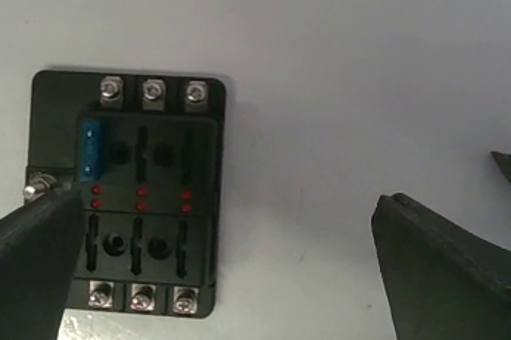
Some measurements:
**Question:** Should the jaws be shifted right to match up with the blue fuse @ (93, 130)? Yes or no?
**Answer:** no

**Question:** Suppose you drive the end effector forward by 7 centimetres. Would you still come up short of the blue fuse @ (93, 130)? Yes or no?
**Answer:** no

